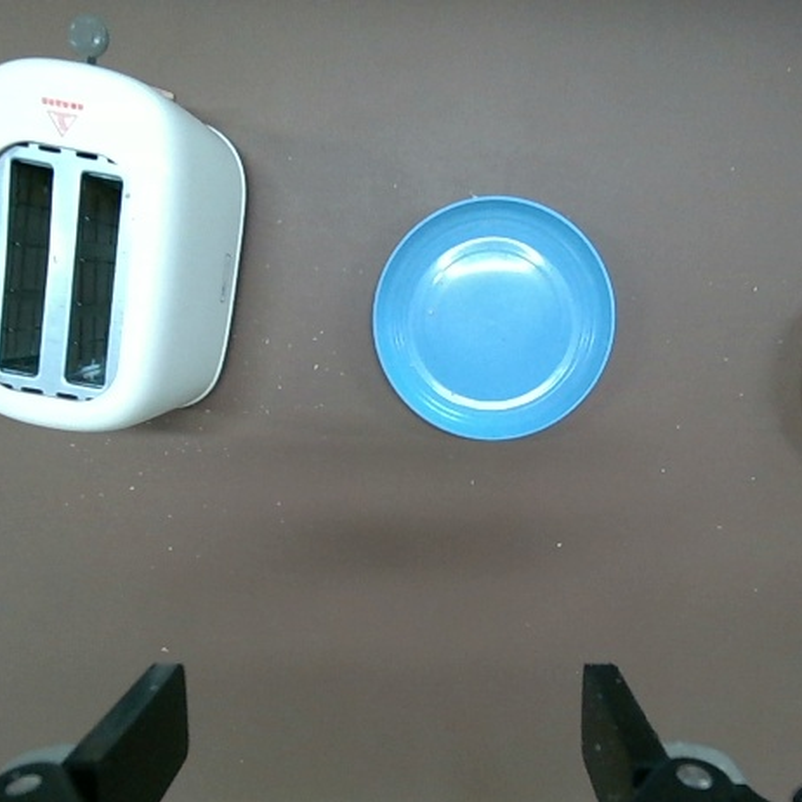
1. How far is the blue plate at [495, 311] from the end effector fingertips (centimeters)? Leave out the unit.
43.7
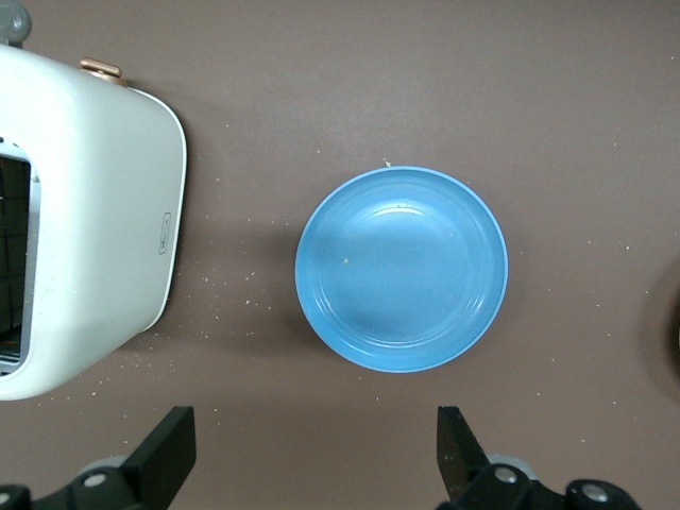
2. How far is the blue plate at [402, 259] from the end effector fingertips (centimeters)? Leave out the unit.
25.5
